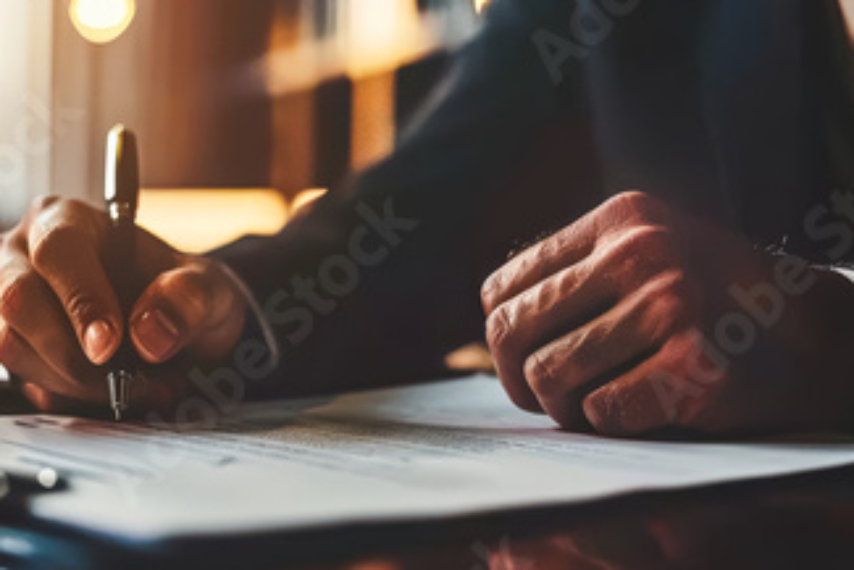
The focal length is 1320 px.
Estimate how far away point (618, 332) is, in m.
0.51
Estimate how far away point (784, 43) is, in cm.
86.0
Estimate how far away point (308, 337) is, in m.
0.71
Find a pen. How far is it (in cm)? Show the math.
Position in the image: (122, 250)
Edge pixels: (122, 127), (122, 416)
Span in pixels = 416 − 127 = 289 px
Physical span ≈ 13.0 cm
Distance from the camera = focal length × physical span ÷ span in pixels = 1320 × 13.0 ÷ 289 = 59.4 cm
